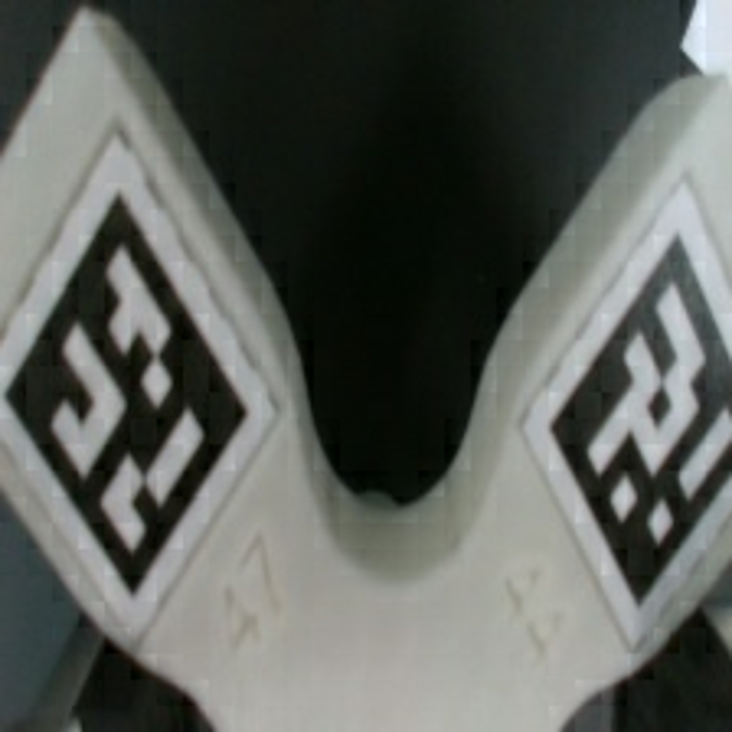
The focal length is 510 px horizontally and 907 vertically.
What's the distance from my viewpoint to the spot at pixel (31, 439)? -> About 6.1 centimetres.
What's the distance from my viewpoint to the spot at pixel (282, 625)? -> About 6.6 centimetres.
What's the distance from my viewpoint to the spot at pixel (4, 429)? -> About 6.1 centimetres.
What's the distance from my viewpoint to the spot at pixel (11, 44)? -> About 9.1 centimetres.
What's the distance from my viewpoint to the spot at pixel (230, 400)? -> About 6.2 centimetres.
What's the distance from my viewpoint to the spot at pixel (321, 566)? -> About 6.5 centimetres.
